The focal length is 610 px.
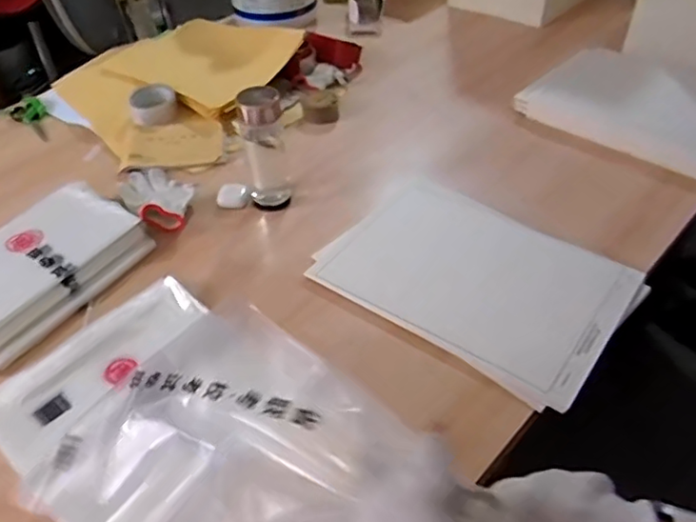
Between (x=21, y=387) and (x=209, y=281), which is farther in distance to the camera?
(x=209, y=281)

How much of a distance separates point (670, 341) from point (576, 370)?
104.3cm

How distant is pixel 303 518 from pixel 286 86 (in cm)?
95.9

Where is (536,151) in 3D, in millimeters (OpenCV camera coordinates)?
(330, -192, 1086)

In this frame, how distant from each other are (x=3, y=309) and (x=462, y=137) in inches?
31.57

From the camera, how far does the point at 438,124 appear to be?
113.8 cm

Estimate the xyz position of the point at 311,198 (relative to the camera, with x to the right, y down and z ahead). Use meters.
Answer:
(-0.061, -0.103, 1.001)

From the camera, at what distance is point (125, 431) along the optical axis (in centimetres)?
58.3

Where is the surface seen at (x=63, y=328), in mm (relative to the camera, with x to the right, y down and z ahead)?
(-385, 91, 798)

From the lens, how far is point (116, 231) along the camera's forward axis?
2.891 feet

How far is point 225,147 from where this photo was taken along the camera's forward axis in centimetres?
110.9

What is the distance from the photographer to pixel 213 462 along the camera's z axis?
542 millimetres

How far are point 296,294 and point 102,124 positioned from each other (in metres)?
0.628

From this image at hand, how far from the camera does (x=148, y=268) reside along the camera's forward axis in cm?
88.1

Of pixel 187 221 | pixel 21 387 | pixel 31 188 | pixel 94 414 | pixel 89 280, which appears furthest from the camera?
pixel 31 188

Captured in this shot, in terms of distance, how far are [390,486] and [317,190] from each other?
0.667m

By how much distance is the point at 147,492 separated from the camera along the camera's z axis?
55.1 cm

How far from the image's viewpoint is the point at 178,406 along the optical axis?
566 mm

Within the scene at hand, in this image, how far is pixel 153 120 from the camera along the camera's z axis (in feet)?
3.774

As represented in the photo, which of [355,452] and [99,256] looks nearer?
[355,452]

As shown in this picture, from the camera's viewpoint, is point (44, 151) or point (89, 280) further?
point (44, 151)

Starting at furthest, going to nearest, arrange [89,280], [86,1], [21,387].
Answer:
[86,1]
[89,280]
[21,387]

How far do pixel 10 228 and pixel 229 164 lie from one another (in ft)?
1.196
